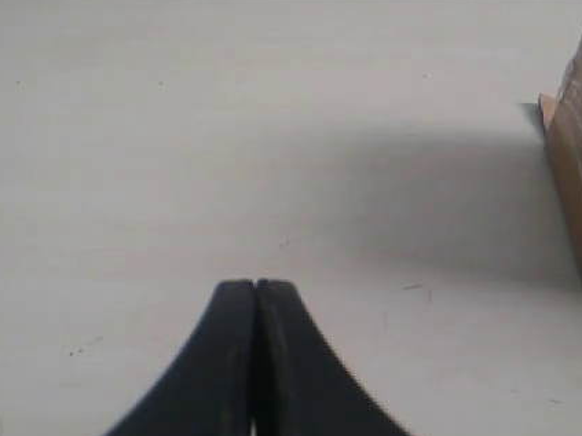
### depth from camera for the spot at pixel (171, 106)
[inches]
I'd estimate 19.1 in.

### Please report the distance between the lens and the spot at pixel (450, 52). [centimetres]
Around 54.9 cm.

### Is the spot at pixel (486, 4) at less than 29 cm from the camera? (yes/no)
No

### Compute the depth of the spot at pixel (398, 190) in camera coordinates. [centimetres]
Estimated at 41.3 cm.

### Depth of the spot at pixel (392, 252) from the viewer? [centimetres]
Its depth is about 37.3 cm.

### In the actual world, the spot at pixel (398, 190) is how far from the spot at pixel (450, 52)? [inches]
Best guess: 7.5 in.

